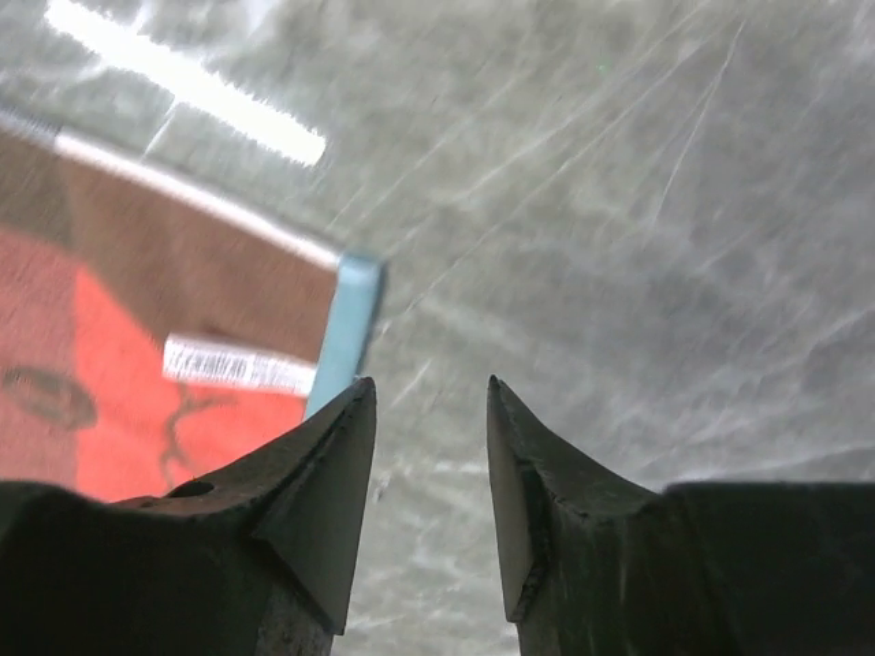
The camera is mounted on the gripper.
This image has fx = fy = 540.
How much does the barcode label measure along its longest side?
1: 3 cm
2: 6 cm
3: 12 cm
4: 1 cm
2
Say the depth of the barcode label.
1: 11 cm
2: 3 cm
3: 6 cm
4: 21 cm
4
